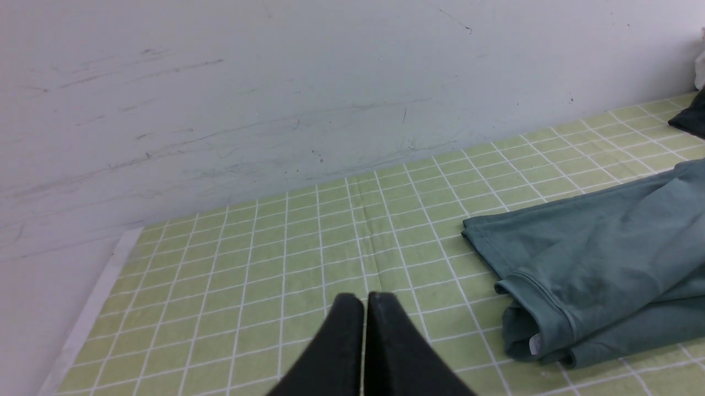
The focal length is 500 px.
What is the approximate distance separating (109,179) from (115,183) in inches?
0.44

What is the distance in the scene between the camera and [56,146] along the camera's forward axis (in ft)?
2.202

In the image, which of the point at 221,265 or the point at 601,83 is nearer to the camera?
the point at 221,265

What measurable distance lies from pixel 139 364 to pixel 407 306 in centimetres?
27.5

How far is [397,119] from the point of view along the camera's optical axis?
73.8 cm

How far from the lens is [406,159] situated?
0.777 meters

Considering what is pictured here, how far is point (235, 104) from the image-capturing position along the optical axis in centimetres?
68.0

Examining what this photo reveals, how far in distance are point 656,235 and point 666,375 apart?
12.8cm

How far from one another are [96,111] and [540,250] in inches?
22.60

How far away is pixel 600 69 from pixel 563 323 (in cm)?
50.8

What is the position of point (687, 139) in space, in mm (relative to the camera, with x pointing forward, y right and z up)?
(670, 445, 87)

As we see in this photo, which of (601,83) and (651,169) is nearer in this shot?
(651,169)

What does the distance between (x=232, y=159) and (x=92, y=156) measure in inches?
7.29

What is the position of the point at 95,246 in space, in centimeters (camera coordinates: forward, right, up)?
(73.6, -38.4, -6.2)

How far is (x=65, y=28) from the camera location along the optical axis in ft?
1.942

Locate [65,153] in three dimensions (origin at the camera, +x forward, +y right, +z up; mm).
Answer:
(678, -393, 70)

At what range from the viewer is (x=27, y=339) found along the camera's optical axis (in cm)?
57.4

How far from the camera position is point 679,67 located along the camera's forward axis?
2.527 ft

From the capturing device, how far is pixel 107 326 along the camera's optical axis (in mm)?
563

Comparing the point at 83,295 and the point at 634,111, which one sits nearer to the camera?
the point at 83,295

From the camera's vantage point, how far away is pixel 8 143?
0.659 meters
